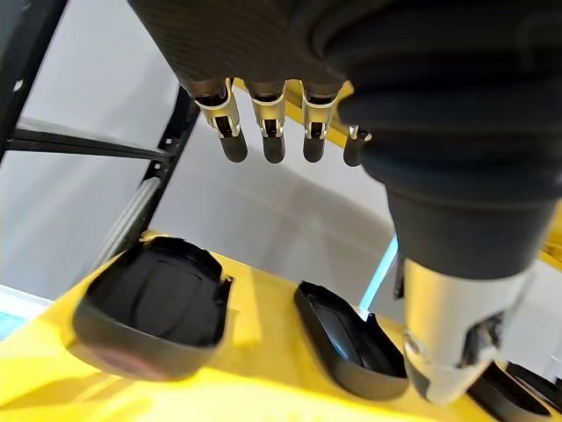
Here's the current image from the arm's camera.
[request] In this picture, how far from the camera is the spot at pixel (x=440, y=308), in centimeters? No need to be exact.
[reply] 7
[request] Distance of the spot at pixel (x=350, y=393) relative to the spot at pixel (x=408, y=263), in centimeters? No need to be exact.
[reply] 32
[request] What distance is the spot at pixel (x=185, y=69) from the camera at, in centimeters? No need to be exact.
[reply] 9
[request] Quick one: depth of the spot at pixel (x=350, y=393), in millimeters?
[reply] 320
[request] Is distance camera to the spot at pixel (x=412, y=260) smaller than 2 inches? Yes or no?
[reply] No.
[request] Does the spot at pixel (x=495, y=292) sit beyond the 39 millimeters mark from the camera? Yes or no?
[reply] Yes.
